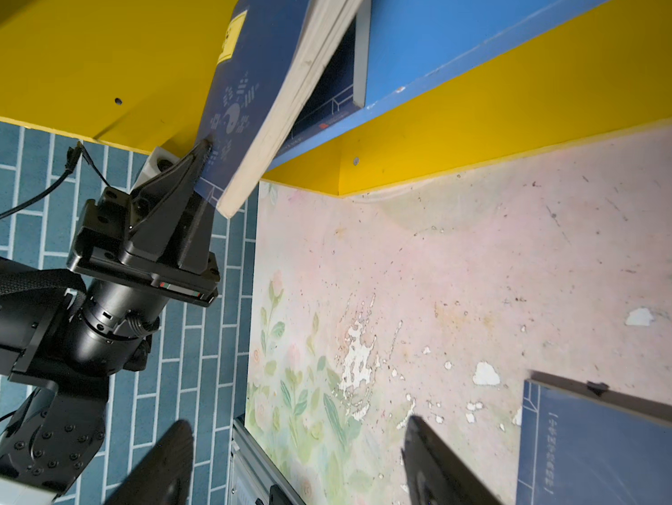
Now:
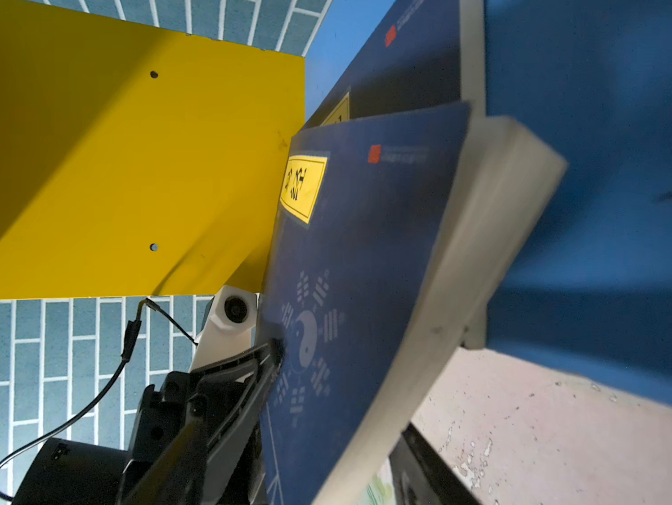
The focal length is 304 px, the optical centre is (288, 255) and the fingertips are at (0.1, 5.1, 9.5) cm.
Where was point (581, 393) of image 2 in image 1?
[426, 235]
